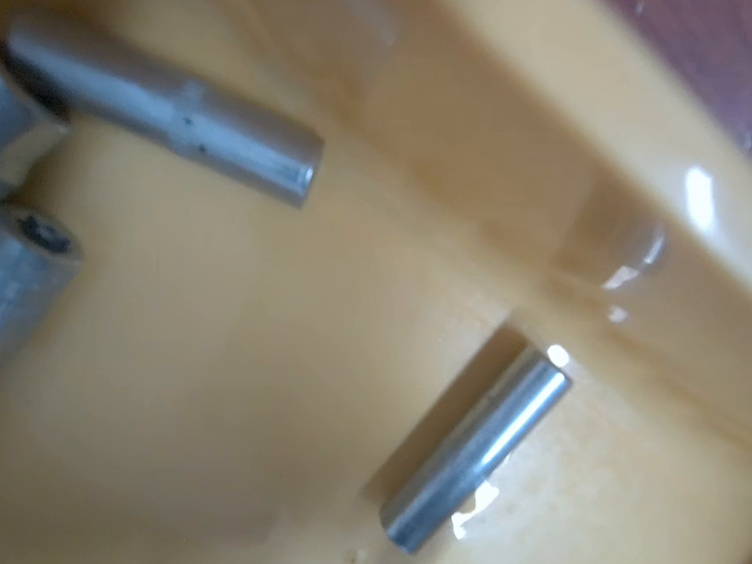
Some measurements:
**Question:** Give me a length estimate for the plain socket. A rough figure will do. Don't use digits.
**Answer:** fifty-one millimetres

